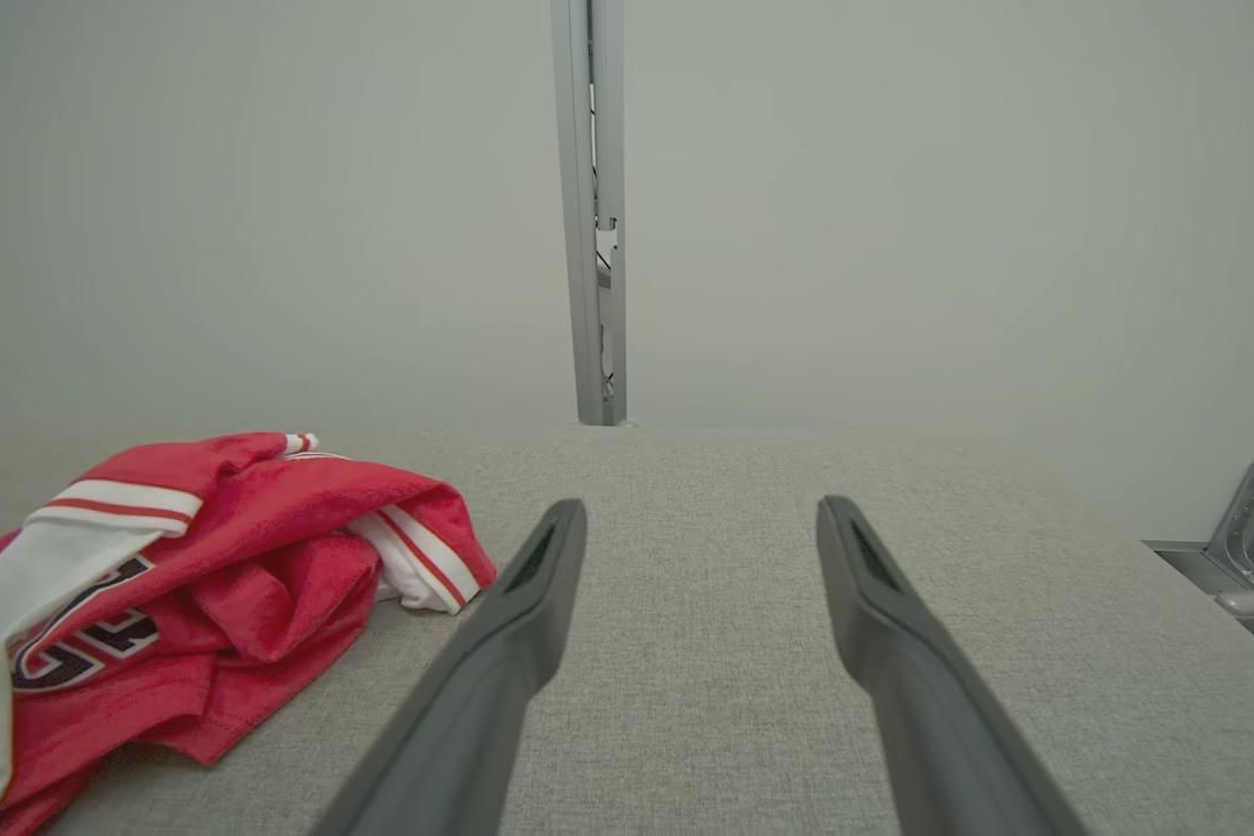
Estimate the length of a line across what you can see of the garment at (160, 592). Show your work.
Physical size ≈ 11.3 cm
Edge pixels: (87, 472), (247, 733)
Size in the image = √((247 − 87)² + (733 − 472)²) = 306 px
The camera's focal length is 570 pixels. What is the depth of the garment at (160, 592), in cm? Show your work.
Distance = focal length × physical size / size in the image = 570 × 11.3 / 306 = 21.0 cm
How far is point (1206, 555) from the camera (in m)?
0.893
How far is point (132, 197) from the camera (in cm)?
63.7
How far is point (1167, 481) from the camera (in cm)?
84.1
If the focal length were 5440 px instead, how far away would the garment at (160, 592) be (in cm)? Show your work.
Distance = focal length × physical size / size in the image = 5440 × 11.3 / 306 = 200.9 cm
